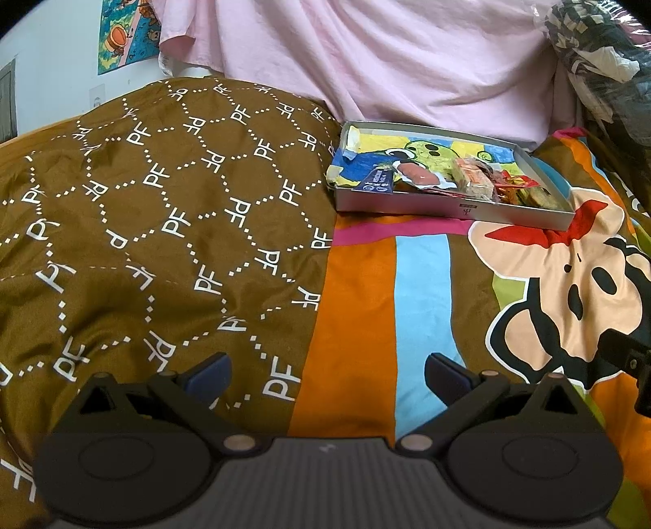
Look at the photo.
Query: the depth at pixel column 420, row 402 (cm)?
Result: 19.1 centimeters
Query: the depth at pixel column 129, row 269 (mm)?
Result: 195 millimeters
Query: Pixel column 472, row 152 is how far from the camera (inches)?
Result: 19.1 inches
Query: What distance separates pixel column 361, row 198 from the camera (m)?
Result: 0.354 meters
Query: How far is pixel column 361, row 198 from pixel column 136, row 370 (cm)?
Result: 29.9 centimeters
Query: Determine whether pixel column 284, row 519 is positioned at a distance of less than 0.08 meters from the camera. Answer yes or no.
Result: yes
